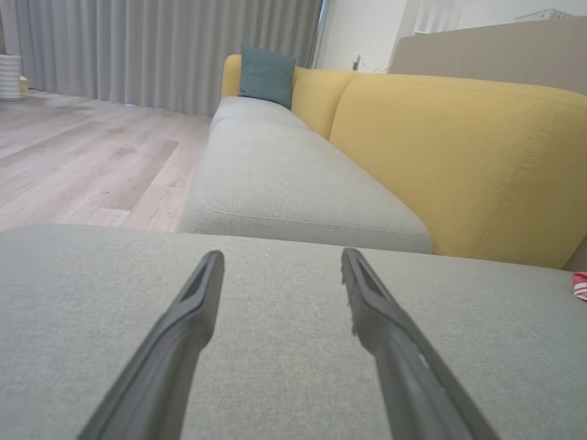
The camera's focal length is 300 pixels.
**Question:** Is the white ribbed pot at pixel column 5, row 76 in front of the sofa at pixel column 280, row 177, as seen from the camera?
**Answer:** no

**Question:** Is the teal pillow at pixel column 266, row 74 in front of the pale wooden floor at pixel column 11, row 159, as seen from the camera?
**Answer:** no

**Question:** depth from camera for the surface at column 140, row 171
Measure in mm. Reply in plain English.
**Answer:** Looking through the camera, the surface at column 140, row 171 is about 1562 millimeters away.

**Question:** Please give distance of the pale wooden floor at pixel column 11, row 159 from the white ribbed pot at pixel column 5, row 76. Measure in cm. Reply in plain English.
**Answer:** The distance from the pale wooden floor at pixel column 11, row 159 to the white ribbed pot at pixel column 5, row 76 is 164.9 centimeters.

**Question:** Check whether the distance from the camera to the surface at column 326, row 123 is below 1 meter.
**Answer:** no

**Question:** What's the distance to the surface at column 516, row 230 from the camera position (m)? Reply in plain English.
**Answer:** Along the camera's viewing axis, the surface at column 516, row 230 is 0.636 meters out.

